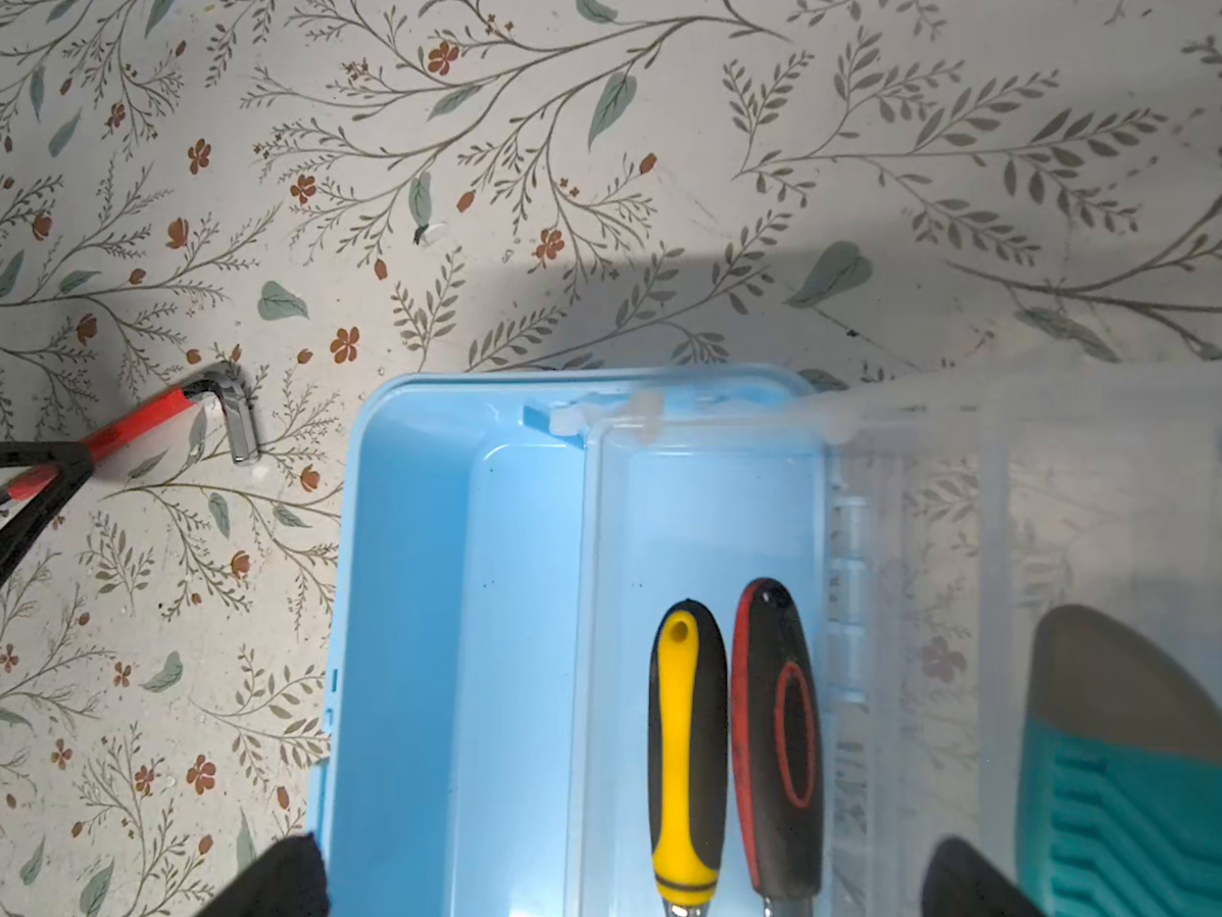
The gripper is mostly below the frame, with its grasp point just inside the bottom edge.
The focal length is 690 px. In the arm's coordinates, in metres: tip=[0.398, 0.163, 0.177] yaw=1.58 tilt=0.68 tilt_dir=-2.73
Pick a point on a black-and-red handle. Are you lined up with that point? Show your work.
Black-and-red handle: pixel (776, 712)
Where the gripper would land if it went straight down: (709, 760)
Error right in the image: about 0.016 m
Error up in the image: about 0.011 m
Image right, in the arm's axes = (cos(yaw), sin(yaw)) = (cos(1.58), sin(1.58)) = (-0.009, 1.000)
Image up, in the arm's axes = (-sin(yaw), cos(yaw)) = (-1.000, -0.009)
Move = error right * image right + error up * image up = 0.016 * (-0.009, 1.000) + 0.011 * (-1.000, -0.009) = (-0.011, 0.016) m
Target = tip + move = (0.398, 0.163) + (-0.011, 0.016) = (0.387, 0.179) m
Distance to move = sqrt((-0.011)^2 + 0.016^2) = 0.019 m
Lined up (within 0.02 m)? 0.019 < 0.02, so yes
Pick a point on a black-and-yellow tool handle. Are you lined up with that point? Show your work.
Black-and-yellow tool handle: pixel (688, 652)
Where the gripper would land if it went straight down: (709, 760)
Error right in the image: about -0.005 m
Error up in the image: about 0.024 m
Image right, in the arm's axes = (cos(yaw), sin(yaw)) = (cos(1.58), sin(1.58)) = (-0.009, 1.000)
Image up, in the arm's axes = (-sin(yaw), cos(yaw)) = (-1.000, -0.009)
Move = error right * image right + error up * image up = -0.005 * (-0.009, 1.000) + 0.024 * (-1.000, -0.009) = (-0.024, -0.005) m
Target = tip + move = (0.398, 0.163) + (-0.024, -0.005) = (0.374, 0.158) m
Distance to move = sqrt((-0.024)^2 + (-0.005)^2) = 0.025 m
Lined up (within 0.02 m)? 0.025 >= 0.02, so no
